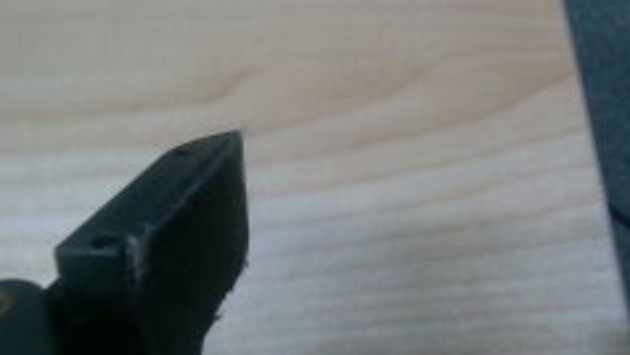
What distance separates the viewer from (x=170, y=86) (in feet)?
0.571

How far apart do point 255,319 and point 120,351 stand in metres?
0.056

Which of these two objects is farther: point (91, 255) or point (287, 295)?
point (287, 295)

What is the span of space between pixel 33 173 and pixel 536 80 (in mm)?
136

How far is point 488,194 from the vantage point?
13.2 centimetres

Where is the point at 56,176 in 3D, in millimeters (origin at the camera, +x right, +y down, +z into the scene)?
(-66, -1, 162)

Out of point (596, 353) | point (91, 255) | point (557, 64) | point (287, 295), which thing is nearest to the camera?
point (91, 255)

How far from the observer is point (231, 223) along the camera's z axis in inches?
3.78

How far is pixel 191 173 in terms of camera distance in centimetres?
8.6

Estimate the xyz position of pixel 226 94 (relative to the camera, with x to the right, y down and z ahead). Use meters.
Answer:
(-0.024, -0.024, 0.168)

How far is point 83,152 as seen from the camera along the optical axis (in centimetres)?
16.5

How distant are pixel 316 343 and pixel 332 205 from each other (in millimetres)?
33

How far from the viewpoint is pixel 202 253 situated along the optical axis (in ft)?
0.285

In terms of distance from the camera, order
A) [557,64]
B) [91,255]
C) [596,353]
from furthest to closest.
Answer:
[557,64] > [596,353] > [91,255]

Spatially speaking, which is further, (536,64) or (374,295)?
(536,64)

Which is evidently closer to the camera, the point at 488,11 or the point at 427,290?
the point at 427,290

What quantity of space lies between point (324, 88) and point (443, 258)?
0.202 feet

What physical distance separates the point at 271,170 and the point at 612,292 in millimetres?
85

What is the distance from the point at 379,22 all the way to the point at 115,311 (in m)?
0.127

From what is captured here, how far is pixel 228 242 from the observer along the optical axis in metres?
0.096

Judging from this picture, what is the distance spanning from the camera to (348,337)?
120 mm

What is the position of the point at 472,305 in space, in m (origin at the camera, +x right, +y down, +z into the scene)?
(0.033, 0.027, 0.118)

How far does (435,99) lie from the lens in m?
0.151
